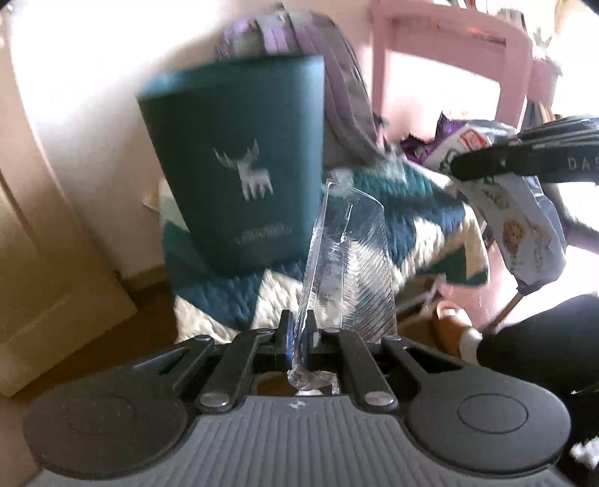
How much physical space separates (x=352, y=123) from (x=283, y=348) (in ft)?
1.84

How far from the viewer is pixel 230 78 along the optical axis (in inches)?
8.79

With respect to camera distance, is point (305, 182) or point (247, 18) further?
point (247, 18)

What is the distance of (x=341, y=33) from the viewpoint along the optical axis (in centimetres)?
53.4

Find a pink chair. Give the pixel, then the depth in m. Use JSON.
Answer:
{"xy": [449, 49], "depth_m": 0.465}

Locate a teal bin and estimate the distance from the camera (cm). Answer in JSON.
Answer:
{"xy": [240, 165], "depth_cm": 29.7}

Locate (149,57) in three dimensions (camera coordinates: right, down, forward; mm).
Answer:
(-345, -443, 474)

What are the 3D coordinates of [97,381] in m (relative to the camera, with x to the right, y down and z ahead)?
(-0.054, 0.036, 0.055)

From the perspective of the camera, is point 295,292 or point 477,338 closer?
point 295,292

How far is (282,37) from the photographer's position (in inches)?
19.19

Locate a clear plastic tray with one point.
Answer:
(348, 270)

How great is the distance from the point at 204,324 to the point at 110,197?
0.54 meters

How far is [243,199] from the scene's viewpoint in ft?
1.09

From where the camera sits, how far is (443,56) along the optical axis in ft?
1.62

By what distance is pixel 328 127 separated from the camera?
57.6 cm

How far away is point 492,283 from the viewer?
837 millimetres

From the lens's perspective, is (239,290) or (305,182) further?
(239,290)

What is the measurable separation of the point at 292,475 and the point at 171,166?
31.6cm

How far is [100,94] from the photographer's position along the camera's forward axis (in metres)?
0.47

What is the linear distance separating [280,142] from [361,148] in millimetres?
358
